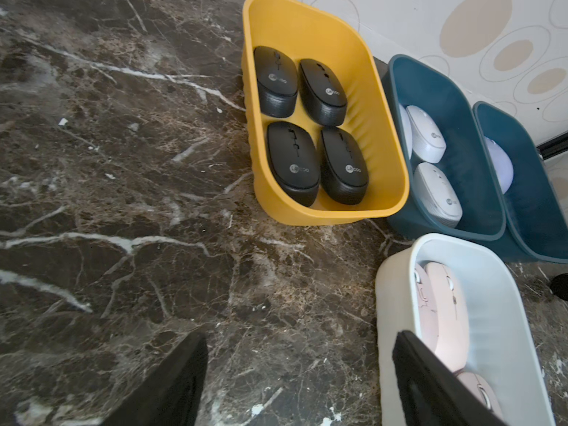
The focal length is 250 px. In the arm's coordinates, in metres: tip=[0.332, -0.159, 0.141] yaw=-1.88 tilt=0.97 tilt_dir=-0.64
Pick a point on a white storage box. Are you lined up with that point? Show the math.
White storage box: pixel (503, 358)
Where the gripper would land if lowered vertically: (232, 335)
Gap right in the image ~ 0.291 m
Gap up in the image ~ -0.025 m
Image right, in the arm's axes = (cos(yaw), sin(yaw)) = (cos(-1.88), sin(-1.88)) = (-0.304, -0.953)
Image up, in the arm's axes = (-sin(yaw), cos(yaw)) = (0.953, -0.304)
Move = gap right * image right + gap up * image up = 0.291 * (-0.304, -0.953) + (-0.025) * (0.953, -0.304) = (-0.112, -0.270) m
Goal = tip + move = (0.332, -0.159) + (-0.112, -0.270) = (0.220, -0.429) m
Length of the move = sqrt((-0.112)**2 + (-0.270)**2) = 0.292 m
Lined up (within 0.02 m)? 0.292 >= 0.02, so no
